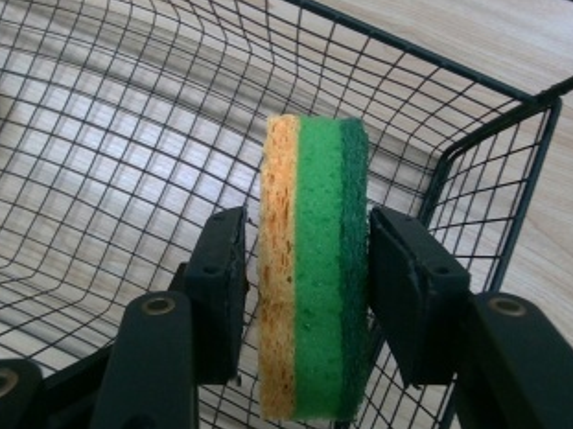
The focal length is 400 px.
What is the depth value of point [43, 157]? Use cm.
It's 19.6 centimetres away.
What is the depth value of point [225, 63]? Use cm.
It's 20.5 centimetres away.
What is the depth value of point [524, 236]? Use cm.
It's 20.0 centimetres away.
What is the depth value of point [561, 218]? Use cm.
It's 20.2 centimetres away.
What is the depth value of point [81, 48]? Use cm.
It's 20.4 centimetres away.
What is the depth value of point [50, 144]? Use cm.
It's 19.7 centimetres away.
